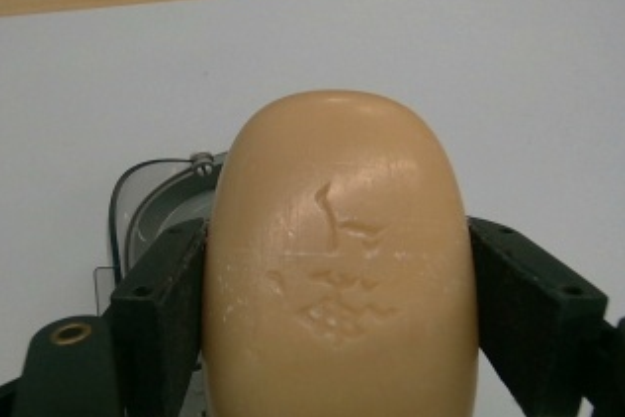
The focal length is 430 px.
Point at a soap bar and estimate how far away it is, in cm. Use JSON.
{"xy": [339, 317], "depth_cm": 7.6}
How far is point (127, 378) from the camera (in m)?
0.07
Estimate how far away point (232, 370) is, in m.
0.08
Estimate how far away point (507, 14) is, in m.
0.35
